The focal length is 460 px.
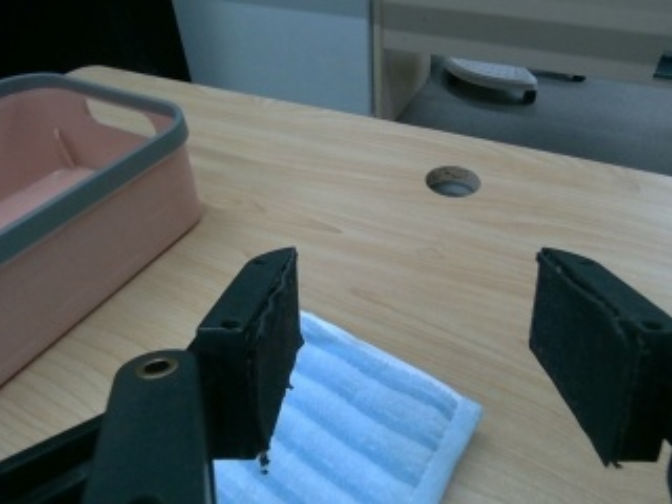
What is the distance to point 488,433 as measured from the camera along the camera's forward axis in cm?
23.5

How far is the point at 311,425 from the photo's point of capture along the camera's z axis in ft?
0.760

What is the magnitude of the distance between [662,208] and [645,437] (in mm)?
373

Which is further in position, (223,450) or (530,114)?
(530,114)

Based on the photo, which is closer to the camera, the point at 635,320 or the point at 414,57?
the point at 635,320

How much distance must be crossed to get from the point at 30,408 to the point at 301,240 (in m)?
0.195

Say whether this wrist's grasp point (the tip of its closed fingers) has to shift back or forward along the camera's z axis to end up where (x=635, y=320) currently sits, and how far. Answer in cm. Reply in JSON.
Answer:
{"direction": "back", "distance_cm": 4.6}

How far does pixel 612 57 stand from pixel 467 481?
1.298m

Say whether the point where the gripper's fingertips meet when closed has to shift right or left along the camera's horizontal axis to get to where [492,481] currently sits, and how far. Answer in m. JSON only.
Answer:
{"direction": "right", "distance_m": 0.058}

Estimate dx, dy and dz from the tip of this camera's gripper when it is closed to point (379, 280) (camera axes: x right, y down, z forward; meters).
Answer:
(0.012, 0.014, 0.211)

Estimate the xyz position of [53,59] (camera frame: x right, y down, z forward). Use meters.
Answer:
(-0.787, -0.539, 1.345)

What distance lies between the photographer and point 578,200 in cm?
37.2

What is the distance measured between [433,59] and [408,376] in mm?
1980

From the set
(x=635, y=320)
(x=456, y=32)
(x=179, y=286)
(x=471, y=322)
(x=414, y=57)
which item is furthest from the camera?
(x=414, y=57)

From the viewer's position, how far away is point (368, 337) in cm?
28.7

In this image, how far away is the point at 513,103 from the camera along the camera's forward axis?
5.732 ft

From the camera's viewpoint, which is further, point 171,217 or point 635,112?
point 635,112

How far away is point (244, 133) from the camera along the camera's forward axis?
1.624ft

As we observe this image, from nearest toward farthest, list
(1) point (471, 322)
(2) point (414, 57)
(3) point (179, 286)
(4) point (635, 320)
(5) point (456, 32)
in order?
1. (4) point (635, 320)
2. (1) point (471, 322)
3. (3) point (179, 286)
4. (5) point (456, 32)
5. (2) point (414, 57)

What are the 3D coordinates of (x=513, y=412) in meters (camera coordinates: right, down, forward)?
(0.097, 0.088, 0.242)

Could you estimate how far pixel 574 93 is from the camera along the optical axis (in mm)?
1789

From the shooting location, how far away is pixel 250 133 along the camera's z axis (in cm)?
49.4

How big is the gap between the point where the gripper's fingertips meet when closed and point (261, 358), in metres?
0.049

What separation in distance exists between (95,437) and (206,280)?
0.276m

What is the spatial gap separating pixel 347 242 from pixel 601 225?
20.4 centimetres

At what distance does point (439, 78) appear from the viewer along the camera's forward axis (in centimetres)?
195.3

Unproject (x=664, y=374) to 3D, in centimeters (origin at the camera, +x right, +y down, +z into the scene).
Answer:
(4.9, 1.8, 6.3)
